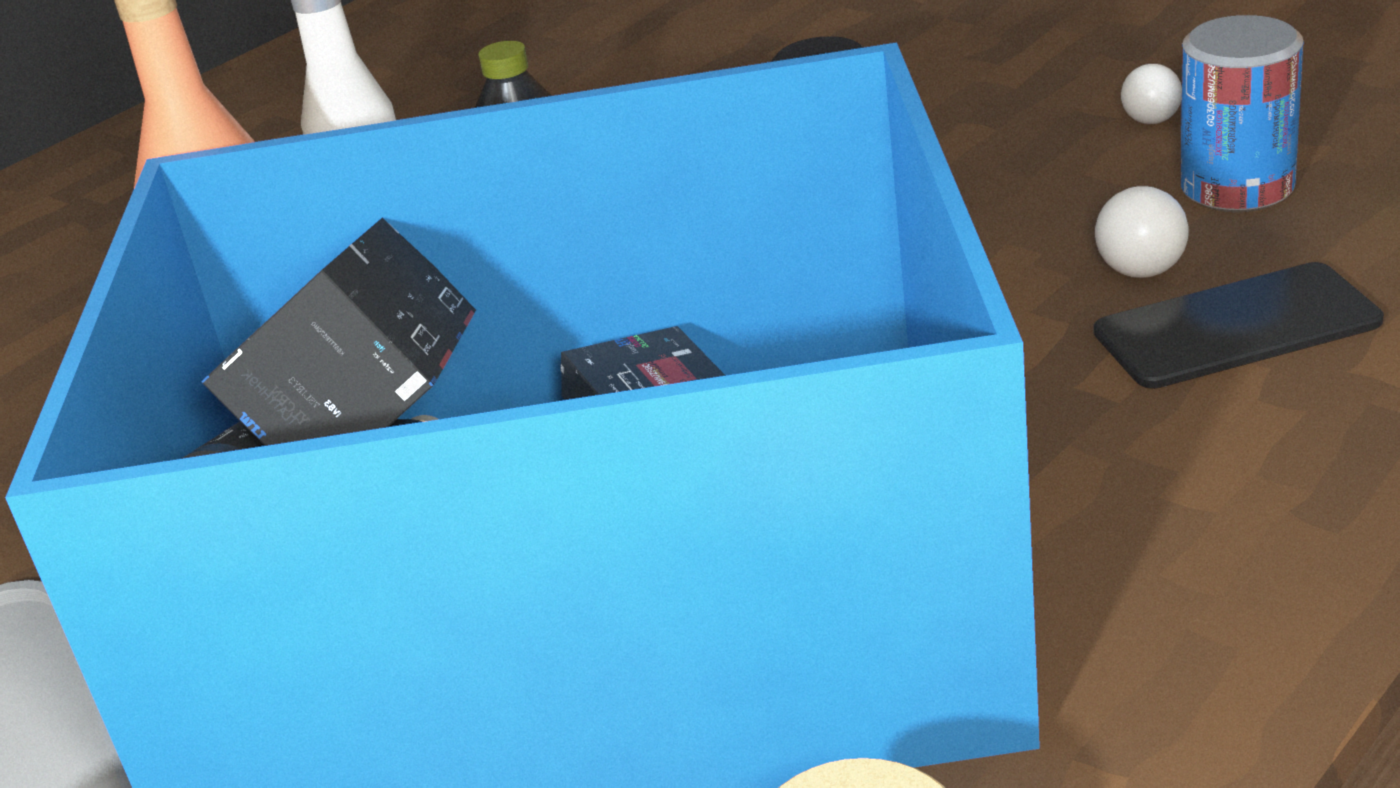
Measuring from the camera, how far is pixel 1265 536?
0.919 meters

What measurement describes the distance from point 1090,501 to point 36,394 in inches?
27.38

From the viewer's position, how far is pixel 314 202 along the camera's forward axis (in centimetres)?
96.5

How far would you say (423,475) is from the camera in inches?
28.03

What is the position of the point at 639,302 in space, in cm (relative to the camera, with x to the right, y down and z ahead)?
(-3.4, -5.1, 101.4)

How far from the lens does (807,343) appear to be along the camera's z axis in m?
1.037

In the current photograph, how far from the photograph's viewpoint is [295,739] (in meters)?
0.784

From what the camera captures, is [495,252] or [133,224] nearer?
[133,224]

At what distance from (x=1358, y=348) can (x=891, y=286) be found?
0.276 m

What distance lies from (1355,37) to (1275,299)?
15.77 inches

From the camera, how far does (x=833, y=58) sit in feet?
3.091

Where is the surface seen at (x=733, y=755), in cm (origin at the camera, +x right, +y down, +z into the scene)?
(1.5, 16.2, 80.8)

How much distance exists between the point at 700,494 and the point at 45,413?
27.6 centimetres

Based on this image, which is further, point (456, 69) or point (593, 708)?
point (456, 69)

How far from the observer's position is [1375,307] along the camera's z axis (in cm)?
106.1

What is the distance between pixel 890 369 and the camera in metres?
0.700
